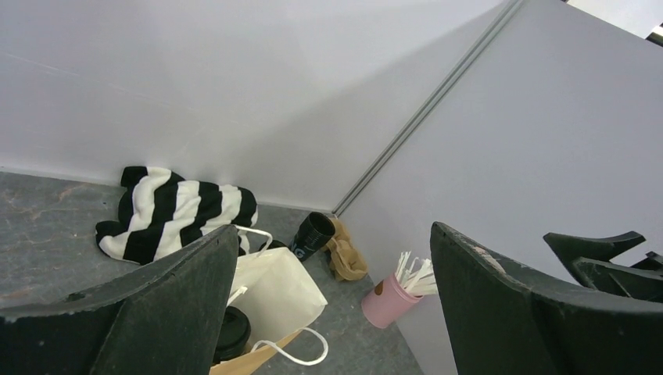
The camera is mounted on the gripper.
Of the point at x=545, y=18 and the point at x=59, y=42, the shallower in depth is the point at x=59, y=42.
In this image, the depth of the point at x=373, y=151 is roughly 117 centimeters.
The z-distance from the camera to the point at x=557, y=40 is 86 centimeters.
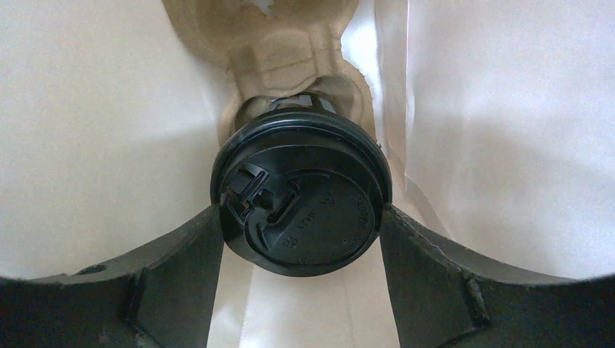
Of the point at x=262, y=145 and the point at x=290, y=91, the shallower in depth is the point at x=262, y=145.
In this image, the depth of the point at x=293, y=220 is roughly 14 centimeters.
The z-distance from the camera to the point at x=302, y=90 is 19 centimeters.
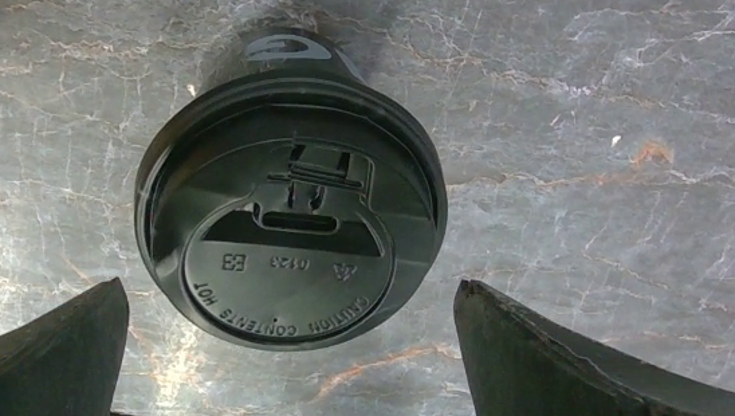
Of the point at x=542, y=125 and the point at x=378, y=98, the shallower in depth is the point at x=378, y=98.
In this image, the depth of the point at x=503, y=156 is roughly 28 centimeters.
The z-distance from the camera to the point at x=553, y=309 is 34 centimeters.
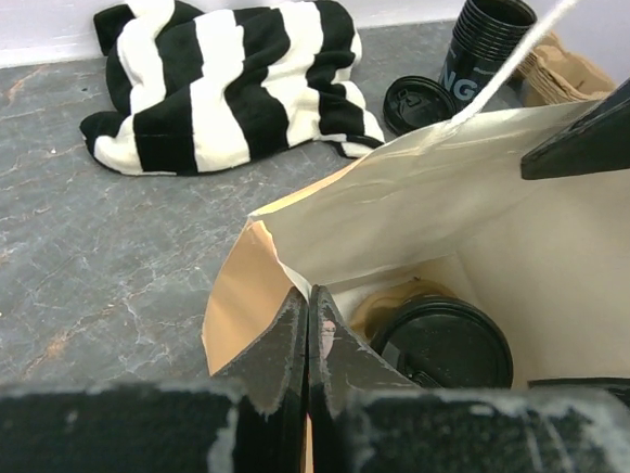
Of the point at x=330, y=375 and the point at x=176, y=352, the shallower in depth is the point at x=330, y=375.
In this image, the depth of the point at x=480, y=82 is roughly 61 centimeters.
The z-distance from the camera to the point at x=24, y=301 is 38 centimeters.
